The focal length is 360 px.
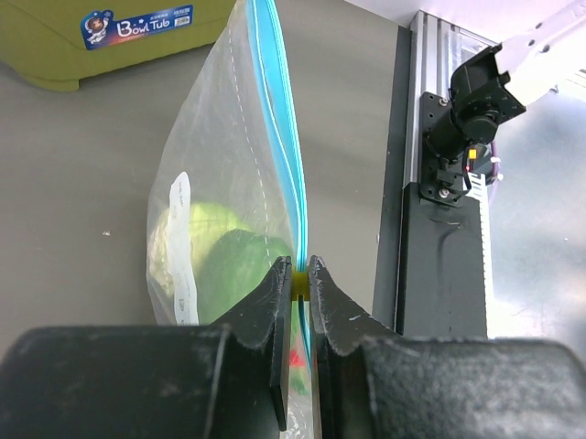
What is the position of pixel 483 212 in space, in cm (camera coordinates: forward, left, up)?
(52.0, -27.2, 1.1)

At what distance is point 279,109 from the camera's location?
159mm

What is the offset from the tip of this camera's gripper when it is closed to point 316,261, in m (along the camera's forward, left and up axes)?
(-0.008, -0.006, 0.003)

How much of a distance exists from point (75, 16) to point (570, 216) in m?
0.719

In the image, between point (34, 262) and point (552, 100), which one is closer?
point (34, 262)

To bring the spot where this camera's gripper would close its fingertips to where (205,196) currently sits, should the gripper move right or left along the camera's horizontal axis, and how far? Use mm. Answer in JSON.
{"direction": "left", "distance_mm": 60}

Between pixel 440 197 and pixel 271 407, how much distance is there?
18.81 inches

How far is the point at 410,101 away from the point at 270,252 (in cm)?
48.6

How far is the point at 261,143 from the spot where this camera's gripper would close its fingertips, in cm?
6.3

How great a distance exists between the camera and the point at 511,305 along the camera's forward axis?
0.473m

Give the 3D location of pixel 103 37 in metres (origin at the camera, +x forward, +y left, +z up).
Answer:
(0.363, 0.200, 0.187)

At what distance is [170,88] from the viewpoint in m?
0.450

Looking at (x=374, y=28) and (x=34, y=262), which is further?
(x=374, y=28)

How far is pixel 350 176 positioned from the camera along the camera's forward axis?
0.481 metres

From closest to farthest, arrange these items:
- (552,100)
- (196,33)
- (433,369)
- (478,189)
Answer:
(433,369) < (196,33) < (478,189) < (552,100)

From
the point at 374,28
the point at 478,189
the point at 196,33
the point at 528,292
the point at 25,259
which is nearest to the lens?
the point at 25,259

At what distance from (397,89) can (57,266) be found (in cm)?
52.8

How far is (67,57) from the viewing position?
0.364 meters

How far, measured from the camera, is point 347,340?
7.2cm

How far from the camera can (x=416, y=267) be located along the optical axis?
0.450 meters

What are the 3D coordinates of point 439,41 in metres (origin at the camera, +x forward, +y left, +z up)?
(0.655, -0.263, 0.330)

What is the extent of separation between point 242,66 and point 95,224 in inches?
10.58

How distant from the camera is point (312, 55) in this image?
549mm

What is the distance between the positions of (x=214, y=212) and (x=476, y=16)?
704mm

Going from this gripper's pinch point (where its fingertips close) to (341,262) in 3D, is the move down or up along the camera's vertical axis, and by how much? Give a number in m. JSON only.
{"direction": "down", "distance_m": 0.031}

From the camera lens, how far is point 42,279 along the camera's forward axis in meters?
0.330
